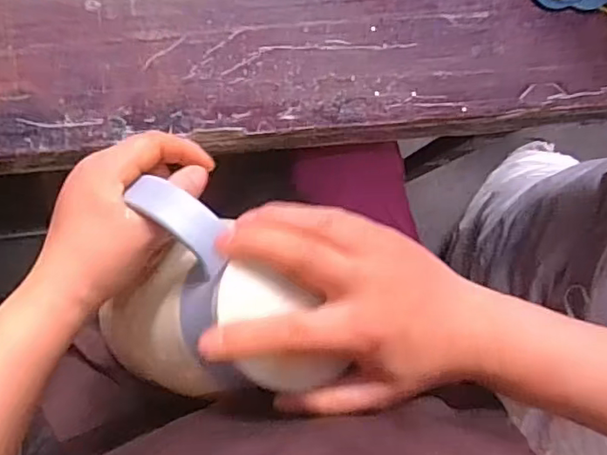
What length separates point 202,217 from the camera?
33.1cm

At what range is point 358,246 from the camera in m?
0.301

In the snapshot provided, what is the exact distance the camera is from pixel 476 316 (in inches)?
12.43

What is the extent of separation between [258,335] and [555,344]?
164mm

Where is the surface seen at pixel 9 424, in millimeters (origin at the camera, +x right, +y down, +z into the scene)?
(-155, 104, 303)

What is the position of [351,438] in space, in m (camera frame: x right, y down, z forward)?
(0.022, 0.099, 0.266)

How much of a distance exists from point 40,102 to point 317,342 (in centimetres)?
28.2

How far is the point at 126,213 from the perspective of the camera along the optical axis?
33.1 cm

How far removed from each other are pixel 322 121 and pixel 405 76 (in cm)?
7.7

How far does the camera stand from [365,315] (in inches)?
11.39

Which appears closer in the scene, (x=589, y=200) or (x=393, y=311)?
(x=393, y=311)

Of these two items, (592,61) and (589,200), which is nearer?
(592,61)

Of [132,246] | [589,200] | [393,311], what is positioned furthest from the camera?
[589,200]

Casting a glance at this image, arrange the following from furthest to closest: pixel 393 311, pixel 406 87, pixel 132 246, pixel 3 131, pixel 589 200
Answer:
pixel 589 200 → pixel 406 87 → pixel 3 131 → pixel 132 246 → pixel 393 311

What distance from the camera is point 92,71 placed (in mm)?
429

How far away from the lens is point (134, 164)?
348mm

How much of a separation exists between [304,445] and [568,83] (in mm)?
376

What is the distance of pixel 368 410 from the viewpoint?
0.298 m

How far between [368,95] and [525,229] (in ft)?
1.505

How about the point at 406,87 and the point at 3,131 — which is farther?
the point at 406,87

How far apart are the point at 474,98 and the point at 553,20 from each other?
97 mm

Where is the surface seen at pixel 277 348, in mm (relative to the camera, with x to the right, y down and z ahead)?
(-12, 59, 281)

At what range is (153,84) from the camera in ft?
1.426
